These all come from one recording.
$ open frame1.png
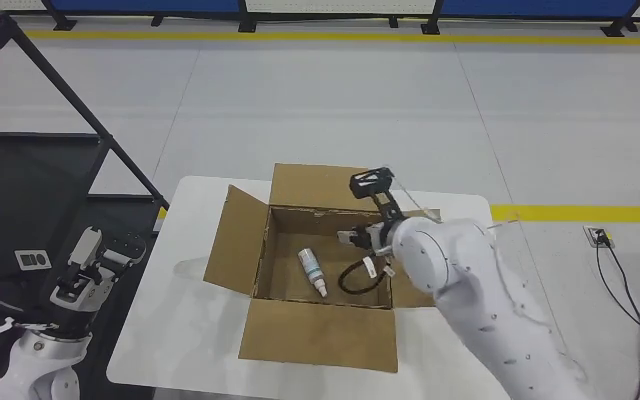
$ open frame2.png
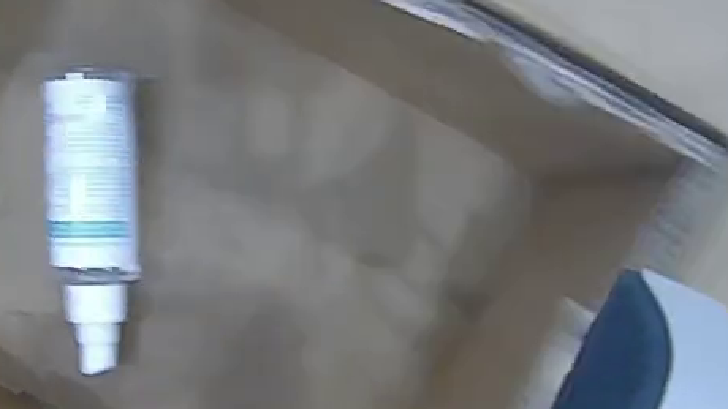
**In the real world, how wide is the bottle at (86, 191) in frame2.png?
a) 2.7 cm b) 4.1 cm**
b

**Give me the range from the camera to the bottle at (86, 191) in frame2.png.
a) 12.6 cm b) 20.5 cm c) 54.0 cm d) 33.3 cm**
d

